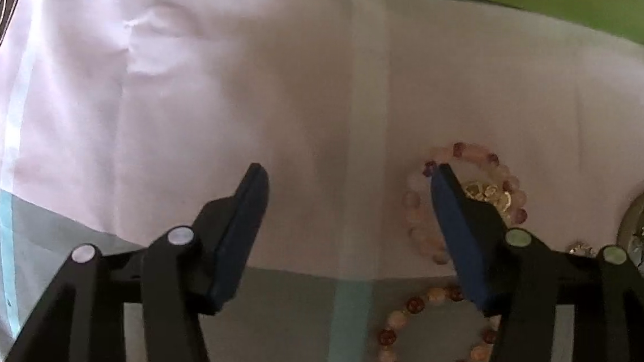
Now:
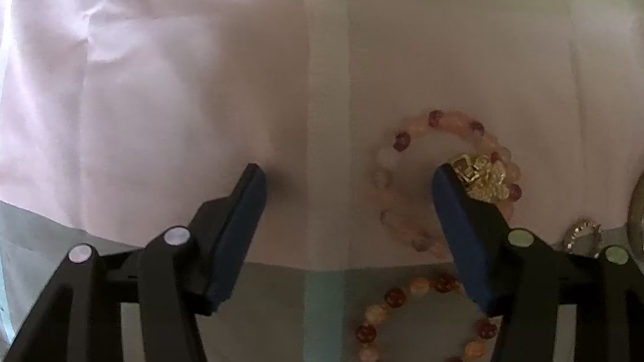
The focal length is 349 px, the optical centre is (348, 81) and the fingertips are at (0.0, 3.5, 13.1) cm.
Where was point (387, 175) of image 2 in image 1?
[416, 197]
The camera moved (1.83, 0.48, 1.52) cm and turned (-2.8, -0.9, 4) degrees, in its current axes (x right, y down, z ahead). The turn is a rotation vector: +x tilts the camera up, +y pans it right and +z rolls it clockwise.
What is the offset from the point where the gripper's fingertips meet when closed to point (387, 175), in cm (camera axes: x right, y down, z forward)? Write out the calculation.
Match in image 1: (416, 197)
Lens distortion: small
Corrected for the turn = (416, 197) rotated by (2.8, 0.9, -4) degrees = (428, 174)
Shift in x = 428 - 387 = 41 px
Pixels from centre = 428 - 348 = 80 px
Depth = (focal length · move right - pixels from centre · move ahead) / shift = (349 · 1.83 - 80 · 1.52) / 41 = (638.67 - 121.6) / 41 = 517.07 / 41 = 12.6 cm
Right of the camera = (x - centre x) · depth / focal length = (387 - 348) · 12.6 / 349 = 1.4 cm
Down from the camera = (y - centre y) · depth / focal length = (175 - 81) · 12.6 / 349 = 3.4 cm
Offset = (right, down, depth) - fingertips = (1.4, 3.4, 12.6) - (0.0, 3.5, 13.1) = (1.4, -0.1, -0.5) cm
Is that point where the fingertips would close? yes
